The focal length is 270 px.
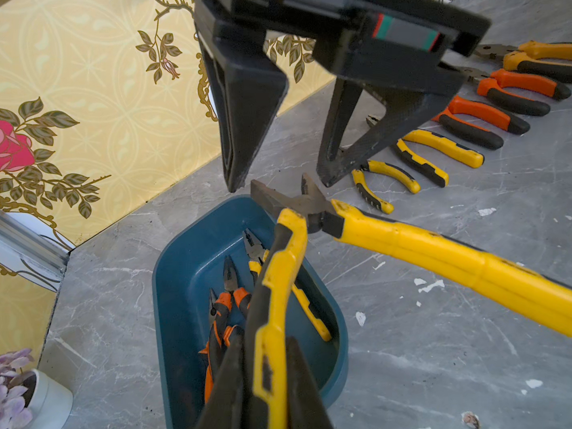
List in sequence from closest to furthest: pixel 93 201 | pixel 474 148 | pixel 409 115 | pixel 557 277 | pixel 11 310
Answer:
pixel 409 115 → pixel 557 277 → pixel 474 148 → pixel 11 310 → pixel 93 201

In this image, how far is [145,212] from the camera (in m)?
0.55

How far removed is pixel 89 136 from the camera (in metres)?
0.48

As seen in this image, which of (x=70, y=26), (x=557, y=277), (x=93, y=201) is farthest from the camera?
(x=93, y=201)

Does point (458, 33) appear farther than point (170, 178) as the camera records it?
No

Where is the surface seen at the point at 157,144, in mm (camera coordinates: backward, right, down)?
(-544, -275, -141)

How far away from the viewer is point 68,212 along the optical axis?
0.54 m

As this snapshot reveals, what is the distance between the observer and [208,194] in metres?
0.50

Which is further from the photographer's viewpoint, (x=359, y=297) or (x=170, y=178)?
(x=170, y=178)

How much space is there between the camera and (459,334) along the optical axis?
0.818 feet

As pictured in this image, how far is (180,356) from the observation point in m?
0.28

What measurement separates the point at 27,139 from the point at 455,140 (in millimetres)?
694

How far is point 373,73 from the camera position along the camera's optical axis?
9.2cm

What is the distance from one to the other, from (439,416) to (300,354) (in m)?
0.20

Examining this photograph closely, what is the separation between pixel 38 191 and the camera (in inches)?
19.44

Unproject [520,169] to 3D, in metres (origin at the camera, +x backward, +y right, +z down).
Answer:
(-0.318, 0.251, -0.047)

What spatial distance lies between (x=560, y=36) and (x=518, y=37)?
0.05 m

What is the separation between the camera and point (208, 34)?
0.338ft

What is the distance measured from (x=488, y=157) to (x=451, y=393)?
0.25m

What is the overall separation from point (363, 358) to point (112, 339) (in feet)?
1.11

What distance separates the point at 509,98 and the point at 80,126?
673 millimetres

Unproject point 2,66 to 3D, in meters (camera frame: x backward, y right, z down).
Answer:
(-0.372, -0.451, -0.219)

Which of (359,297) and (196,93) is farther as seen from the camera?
(196,93)
